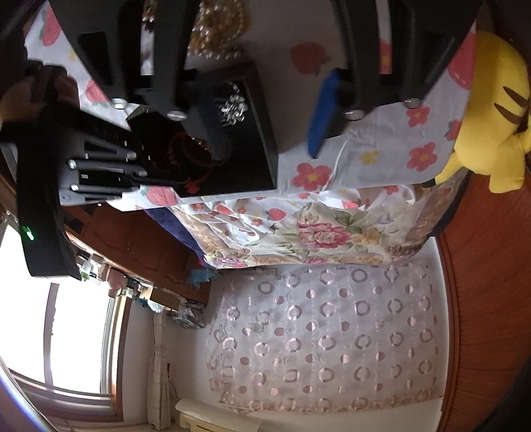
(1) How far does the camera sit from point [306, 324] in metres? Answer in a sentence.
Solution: It's about 1.63 metres away.
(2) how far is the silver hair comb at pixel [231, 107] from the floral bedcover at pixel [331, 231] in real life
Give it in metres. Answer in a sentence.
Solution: They're about 0.87 metres apart.
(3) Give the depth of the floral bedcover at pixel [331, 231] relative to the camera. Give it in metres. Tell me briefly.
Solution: Approximately 0.94 metres.
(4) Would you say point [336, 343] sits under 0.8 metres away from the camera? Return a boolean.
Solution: False
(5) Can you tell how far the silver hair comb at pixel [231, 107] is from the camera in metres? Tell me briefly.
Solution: Approximately 0.18 metres.
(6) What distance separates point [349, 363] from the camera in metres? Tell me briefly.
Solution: Around 1.28 metres.
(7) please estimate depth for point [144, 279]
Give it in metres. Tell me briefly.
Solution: Close to 1.35 metres.
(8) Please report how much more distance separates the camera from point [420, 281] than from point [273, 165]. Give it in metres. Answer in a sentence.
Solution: The gap is 1.25 metres.
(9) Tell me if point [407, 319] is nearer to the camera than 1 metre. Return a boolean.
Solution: False
